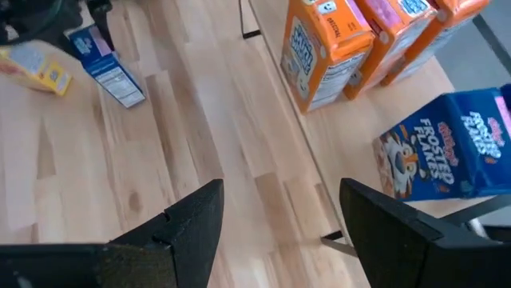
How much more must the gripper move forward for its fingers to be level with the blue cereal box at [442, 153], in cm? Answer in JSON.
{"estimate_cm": 8.1}
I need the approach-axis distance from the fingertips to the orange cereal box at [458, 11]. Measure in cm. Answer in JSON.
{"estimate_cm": 13.4}
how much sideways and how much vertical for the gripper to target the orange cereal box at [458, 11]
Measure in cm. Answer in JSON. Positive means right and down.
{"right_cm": 14.8, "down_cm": -8.3}
